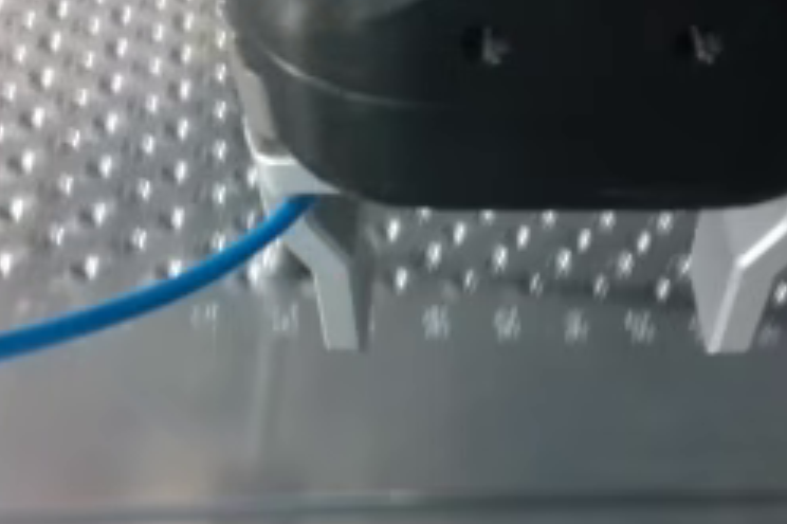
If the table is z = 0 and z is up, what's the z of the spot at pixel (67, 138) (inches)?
0.0
